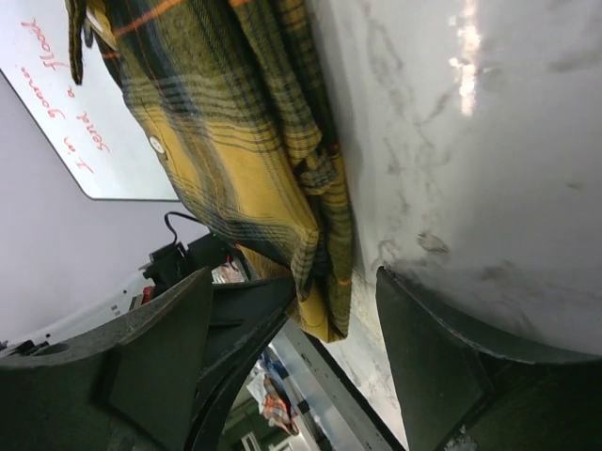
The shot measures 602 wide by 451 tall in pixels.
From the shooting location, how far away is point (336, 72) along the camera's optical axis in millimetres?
108

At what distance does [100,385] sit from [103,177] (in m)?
0.736

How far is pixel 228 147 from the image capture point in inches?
5.45

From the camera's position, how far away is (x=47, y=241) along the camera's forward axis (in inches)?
30.96

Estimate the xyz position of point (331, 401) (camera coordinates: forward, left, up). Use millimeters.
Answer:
(495, -44, -238)

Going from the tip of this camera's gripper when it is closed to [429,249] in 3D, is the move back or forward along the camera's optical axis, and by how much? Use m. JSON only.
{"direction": "back", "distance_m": 0.038}

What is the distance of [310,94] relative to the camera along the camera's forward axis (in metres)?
0.114

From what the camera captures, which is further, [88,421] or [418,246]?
[418,246]

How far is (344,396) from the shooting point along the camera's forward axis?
0.372 m

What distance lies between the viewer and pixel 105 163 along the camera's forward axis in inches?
26.58

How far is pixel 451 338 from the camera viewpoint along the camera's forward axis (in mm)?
79

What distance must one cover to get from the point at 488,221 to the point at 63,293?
0.956m

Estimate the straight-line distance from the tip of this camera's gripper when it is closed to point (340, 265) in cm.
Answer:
2.2

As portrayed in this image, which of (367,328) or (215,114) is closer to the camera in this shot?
(215,114)

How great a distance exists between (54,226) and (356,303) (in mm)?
811

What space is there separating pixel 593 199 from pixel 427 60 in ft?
0.134

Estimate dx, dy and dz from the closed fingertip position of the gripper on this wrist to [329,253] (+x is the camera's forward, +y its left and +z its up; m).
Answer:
(0.008, -0.015, 0.009)

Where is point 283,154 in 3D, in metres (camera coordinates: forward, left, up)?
(0.120, 0.005, 0.023)

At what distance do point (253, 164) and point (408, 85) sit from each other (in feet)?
0.202

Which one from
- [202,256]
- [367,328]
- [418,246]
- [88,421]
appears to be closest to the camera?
[88,421]

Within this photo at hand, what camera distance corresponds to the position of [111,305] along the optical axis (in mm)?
535

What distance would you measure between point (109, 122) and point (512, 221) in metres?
0.658

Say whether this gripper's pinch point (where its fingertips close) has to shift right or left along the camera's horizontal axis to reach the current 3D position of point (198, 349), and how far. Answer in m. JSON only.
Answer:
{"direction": "left", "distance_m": 0.032}

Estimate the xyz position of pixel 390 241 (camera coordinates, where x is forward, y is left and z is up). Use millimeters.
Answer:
(131, -33, -6)

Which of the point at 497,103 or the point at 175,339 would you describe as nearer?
the point at 497,103

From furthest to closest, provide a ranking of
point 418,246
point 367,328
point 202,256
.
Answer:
point 202,256, point 367,328, point 418,246

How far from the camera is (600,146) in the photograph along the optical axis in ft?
0.183
